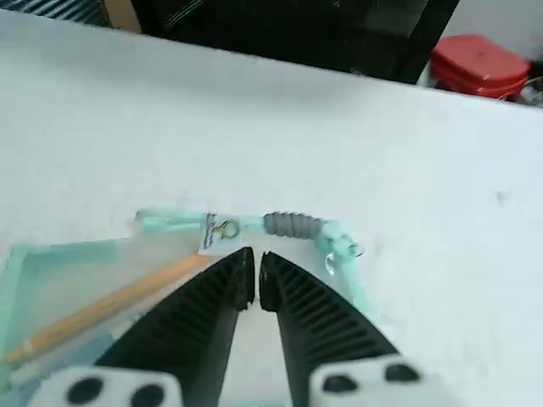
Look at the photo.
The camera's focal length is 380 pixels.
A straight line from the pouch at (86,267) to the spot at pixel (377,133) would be 29.0 centimetres long.
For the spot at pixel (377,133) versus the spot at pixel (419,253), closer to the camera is the spot at pixel (419,253).
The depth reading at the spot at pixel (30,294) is 24.5 centimetres.
